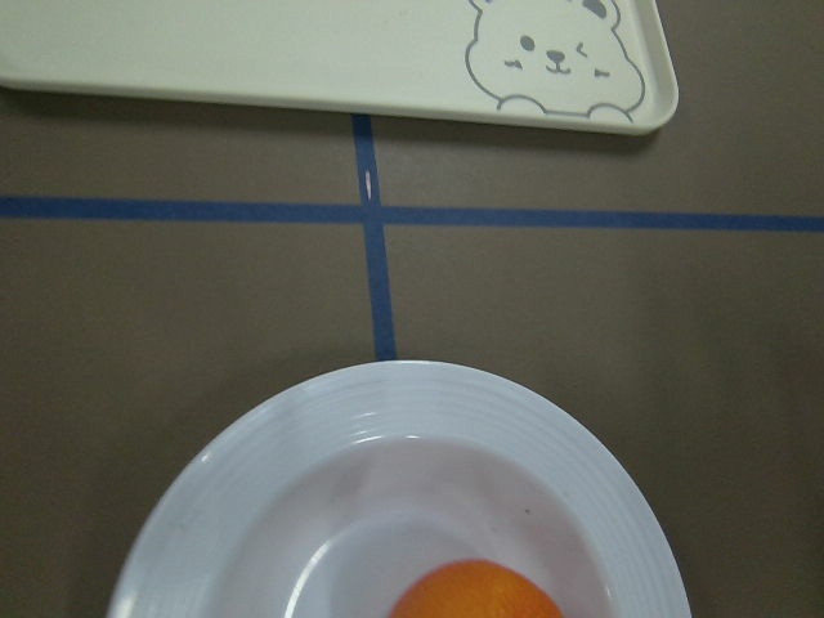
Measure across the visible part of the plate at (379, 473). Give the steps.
Actual size ≈ 18.4 cm
Edges: (169, 489), (637, 489)
Size in the image = 637 - 169 = 468 px
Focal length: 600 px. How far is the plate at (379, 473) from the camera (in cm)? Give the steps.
Distance from the camera = focal length × actual size / size in the image = 600 × 18.4 / 468 = 23.6 cm
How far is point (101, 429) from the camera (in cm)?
24.0
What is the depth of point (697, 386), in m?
0.315
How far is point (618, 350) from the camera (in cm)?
31.0
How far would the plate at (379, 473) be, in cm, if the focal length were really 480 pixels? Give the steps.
Distance from the camera = focal length × actual size / size in the image = 480 × 18.4 / 468 = 18.9 cm
